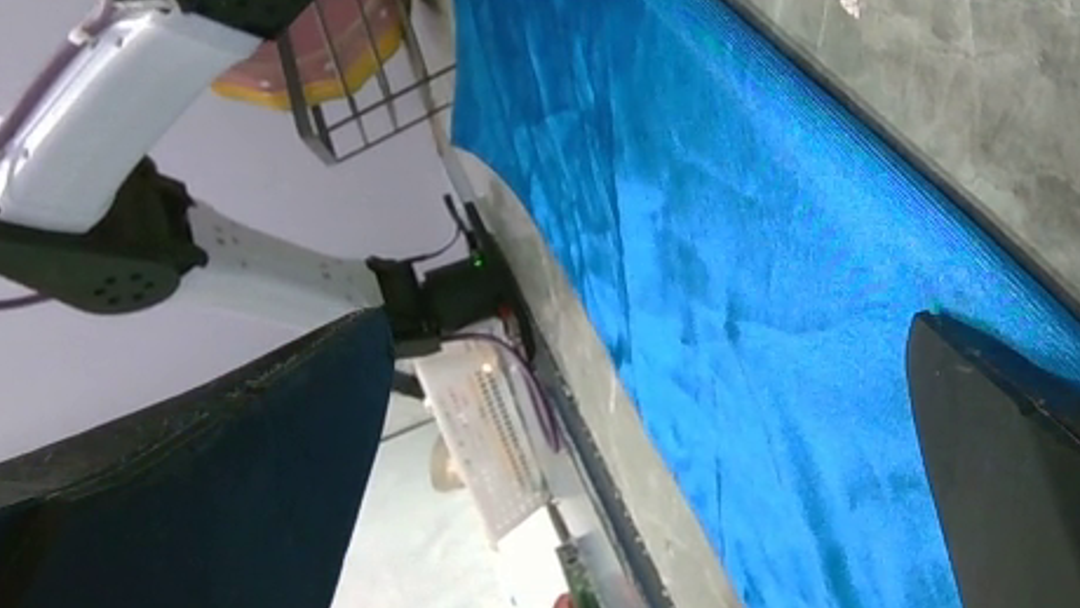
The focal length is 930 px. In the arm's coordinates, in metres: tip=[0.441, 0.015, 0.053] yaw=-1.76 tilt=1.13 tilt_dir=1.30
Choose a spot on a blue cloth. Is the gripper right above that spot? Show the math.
Blue cloth: at (752, 252)
Going straight down, the gripper lands at: (859, 258)
Gap right in the picture ≈ -0.037 m
Gap up in the picture ≈ -0.036 m
Picture right, in the arm's axes = (cos(yaw), sin(yaw)) = (cos(-1.76), sin(-1.76)) = (-0.188, -0.982)
Picture up, in the arm's axes = (-sin(yaw), cos(yaw)) = (0.982, -0.188)
Move = gap right · picture right + gap up · picture up = -0.037 · (-0.188, -0.982) + (-0.036) · (0.982, -0.188) = (-0.028, 0.043) m
New position = tip + move = (0.441, 0.015) + (-0.028, 0.043) = (0.413, 0.058) m
Distance to move = √((-0.028)² + 0.043²) = 0.051 m
Lined up (within 0.02 m)? 0.051 ≥ 0.02, so no
